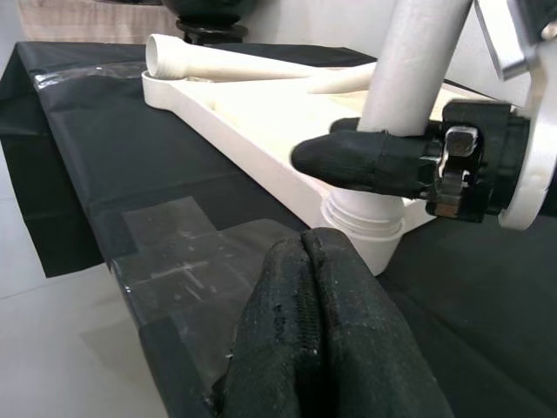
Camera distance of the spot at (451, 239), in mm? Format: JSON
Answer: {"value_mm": 293}
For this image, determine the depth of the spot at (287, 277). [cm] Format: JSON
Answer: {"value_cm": 7.3}
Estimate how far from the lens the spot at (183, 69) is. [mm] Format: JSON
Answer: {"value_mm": 425}
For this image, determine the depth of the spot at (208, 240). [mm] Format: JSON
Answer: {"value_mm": 246}
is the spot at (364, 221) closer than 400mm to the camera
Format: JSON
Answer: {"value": true}
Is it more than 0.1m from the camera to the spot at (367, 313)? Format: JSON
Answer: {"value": false}
